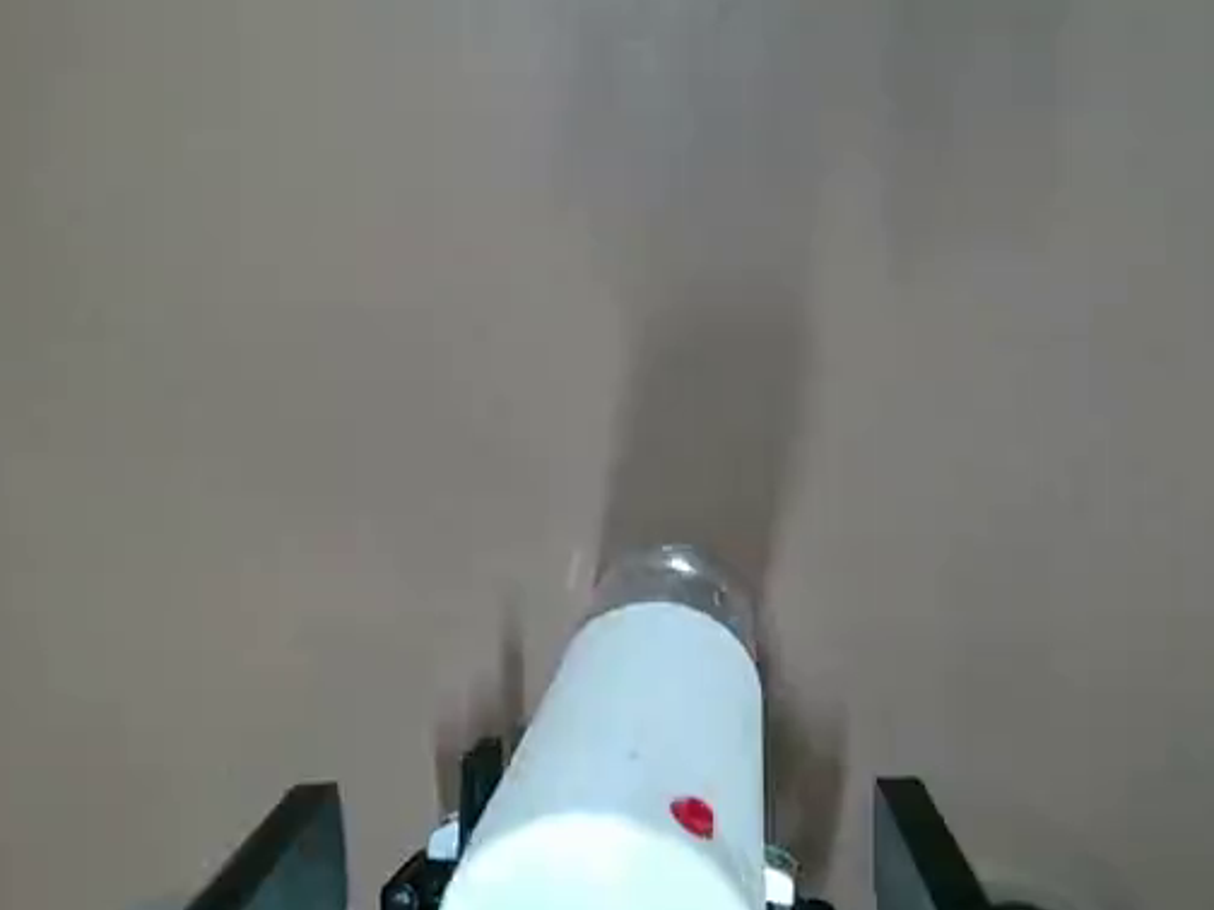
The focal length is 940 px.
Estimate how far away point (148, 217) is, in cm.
32.6
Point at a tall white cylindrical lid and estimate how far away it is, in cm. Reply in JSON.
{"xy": [603, 908], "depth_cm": 16.0}
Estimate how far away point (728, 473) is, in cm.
32.7
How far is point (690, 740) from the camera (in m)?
0.19
